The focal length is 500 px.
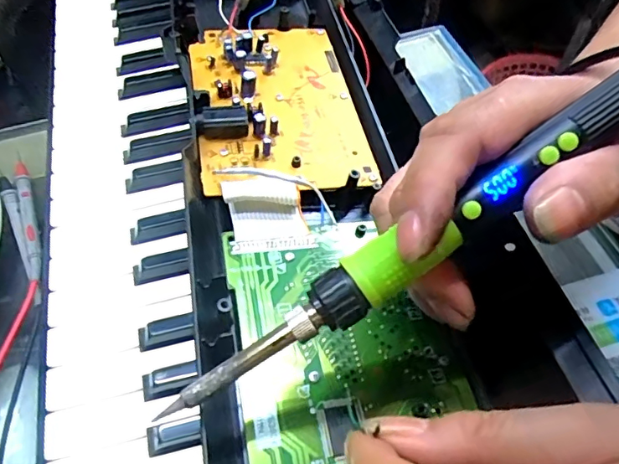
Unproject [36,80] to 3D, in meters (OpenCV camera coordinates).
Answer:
(-0.579, -0.321, 1.007)

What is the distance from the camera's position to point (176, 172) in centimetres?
31.6

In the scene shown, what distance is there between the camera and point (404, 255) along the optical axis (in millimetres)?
164

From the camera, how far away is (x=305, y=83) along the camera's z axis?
0.35m

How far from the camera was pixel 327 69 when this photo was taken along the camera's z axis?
36.3 cm

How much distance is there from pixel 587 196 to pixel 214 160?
0.19 metres

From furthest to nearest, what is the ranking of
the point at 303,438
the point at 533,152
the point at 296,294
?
the point at 296,294 → the point at 303,438 → the point at 533,152

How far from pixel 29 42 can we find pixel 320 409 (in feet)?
3.72

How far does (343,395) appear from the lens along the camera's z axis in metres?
0.22

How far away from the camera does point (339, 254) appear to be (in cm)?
26.8

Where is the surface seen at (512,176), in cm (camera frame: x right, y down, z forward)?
(7.2, -2.0, 18.3)

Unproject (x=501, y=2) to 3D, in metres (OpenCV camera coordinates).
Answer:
(0.609, -0.732, 1.638)

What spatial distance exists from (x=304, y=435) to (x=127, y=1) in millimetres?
396

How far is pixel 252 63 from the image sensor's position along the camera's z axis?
35.0 cm

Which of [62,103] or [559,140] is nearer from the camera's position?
[559,140]

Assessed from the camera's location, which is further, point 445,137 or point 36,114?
point 36,114

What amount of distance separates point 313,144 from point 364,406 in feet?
0.53

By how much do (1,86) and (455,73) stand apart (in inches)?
36.87

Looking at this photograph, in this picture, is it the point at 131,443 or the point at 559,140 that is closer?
the point at 559,140

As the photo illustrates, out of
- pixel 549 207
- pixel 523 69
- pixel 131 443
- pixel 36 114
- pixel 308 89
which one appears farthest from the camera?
pixel 523 69

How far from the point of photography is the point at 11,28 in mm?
1001

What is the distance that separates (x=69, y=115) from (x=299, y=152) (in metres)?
0.40

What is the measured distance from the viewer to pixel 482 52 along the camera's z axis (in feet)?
5.62
